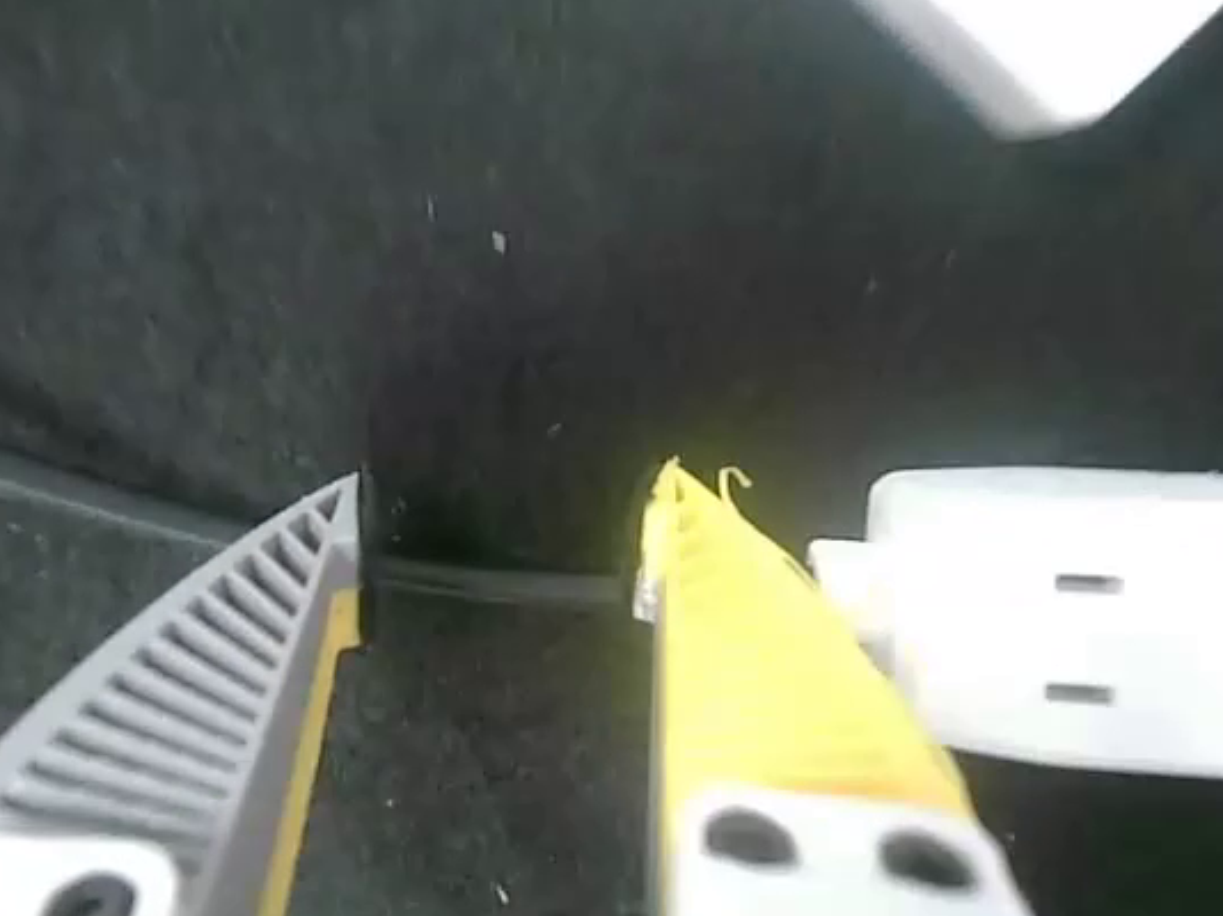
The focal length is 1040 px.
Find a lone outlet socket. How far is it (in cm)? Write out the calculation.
Pixel: (1052, 619)
Opposite edges: (1021, 468), (1021, 759)
Span in the image = 759 - 468 = 291 px
Physical span: about 3.2 cm
Distance = focal length * physical span / span in the image = 1040 * 3.2 / 291 = 11.4 cm
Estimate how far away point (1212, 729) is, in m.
0.106
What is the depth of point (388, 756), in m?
0.128
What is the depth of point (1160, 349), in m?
0.124
